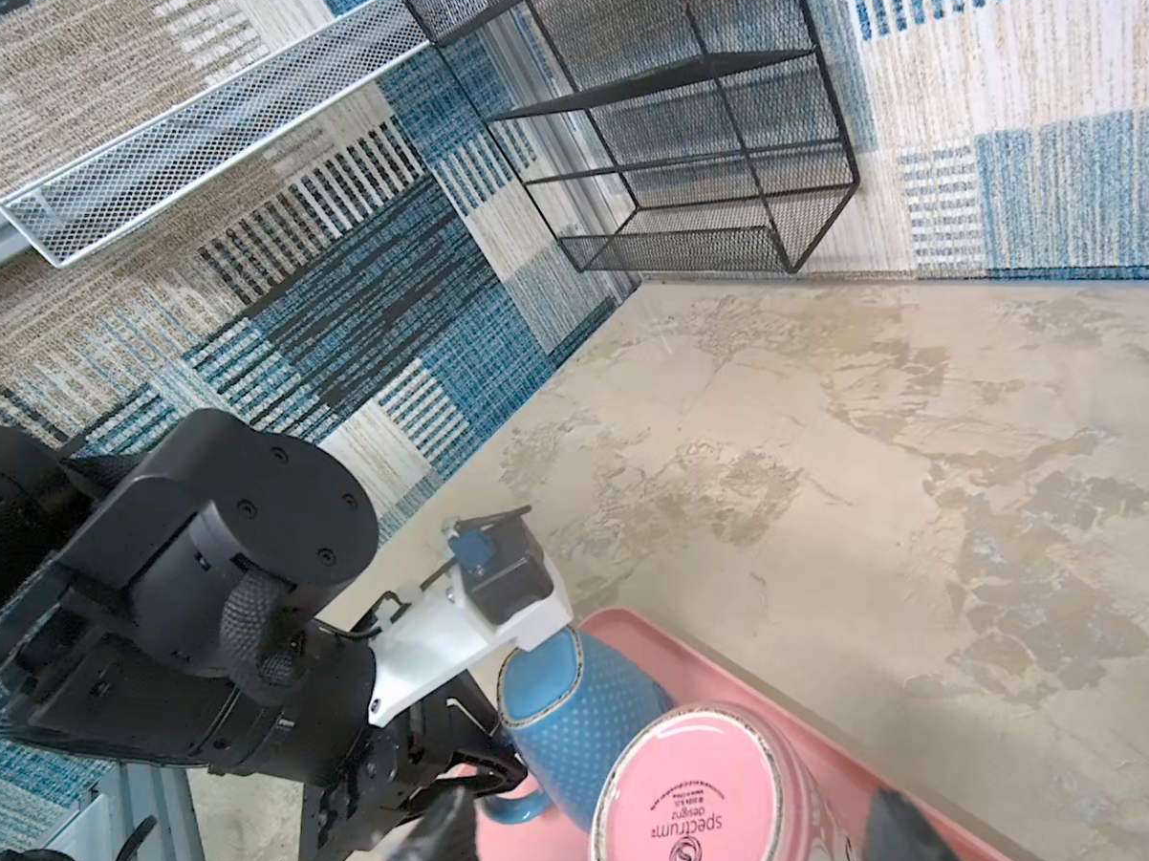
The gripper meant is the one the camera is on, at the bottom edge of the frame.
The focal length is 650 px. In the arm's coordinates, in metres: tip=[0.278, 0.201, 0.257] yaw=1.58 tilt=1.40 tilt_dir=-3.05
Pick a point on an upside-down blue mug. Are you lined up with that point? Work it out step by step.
Upside-down blue mug: at (584, 696)
Going straight down, the gripper lands: below the image
Error right in the image ≈ -0.107 m
Error up in the image ≈ 0.137 m
Image right, in the arm's axes = (cos(yaw), sin(yaw)) = (cos(1.58), sin(1.58)) = (-0.009, 1.000)
Image up, in the arm's axes = (-sin(yaw), cos(yaw)) = (-1.000, -0.009)
Move = error right * image right + error up * image up = -0.107 * (-0.009, 1.000) + 0.137 * (-1.000, -0.009) = (-0.136, -0.108) m
Target = tip + move = (0.278, 0.201) + (-0.136, -0.108) = (0.142, 0.093) m
Distance to move = sqrt((-0.136)^2 + (-0.108)^2) = 0.174 m
Lined up (within 0.02 m)? 0.174 >= 0.02, so no
